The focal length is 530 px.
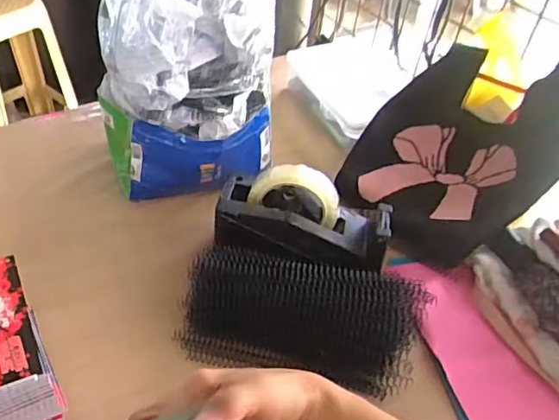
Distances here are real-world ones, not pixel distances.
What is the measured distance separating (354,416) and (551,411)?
1.187ft

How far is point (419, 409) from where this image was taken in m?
0.57

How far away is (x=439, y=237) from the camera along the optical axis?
0.77m

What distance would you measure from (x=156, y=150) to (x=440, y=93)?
1.381 feet

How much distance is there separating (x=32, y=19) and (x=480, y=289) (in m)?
1.99

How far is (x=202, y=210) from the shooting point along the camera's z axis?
2.524ft

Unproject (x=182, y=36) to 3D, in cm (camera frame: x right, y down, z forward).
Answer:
(-10.3, -18.0, 55.9)

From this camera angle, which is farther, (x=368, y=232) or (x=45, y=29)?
(x=45, y=29)

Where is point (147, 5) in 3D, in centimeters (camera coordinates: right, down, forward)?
(-13.3, -20.3, 53.0)

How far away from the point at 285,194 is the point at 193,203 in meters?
0.19

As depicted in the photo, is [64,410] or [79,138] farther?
[79,138]

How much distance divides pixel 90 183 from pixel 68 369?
0.35m

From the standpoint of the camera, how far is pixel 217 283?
667mm

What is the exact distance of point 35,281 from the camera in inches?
25.65

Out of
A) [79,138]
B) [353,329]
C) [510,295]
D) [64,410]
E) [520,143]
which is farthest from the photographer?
[79,138]

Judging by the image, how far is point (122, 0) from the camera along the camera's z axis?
53.9 centimetres

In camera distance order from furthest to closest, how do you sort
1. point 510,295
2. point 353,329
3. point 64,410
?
point 510,295, point 353,329, point 64,410

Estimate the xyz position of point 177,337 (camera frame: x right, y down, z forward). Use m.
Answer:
(-0.119, 0.148, 0.596)

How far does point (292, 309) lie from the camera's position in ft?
2.15

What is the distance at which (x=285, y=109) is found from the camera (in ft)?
3.41

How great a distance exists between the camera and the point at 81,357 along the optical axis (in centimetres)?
56.7

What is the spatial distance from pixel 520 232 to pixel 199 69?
46.2 cm

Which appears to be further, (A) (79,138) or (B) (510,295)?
(A) (79,138)
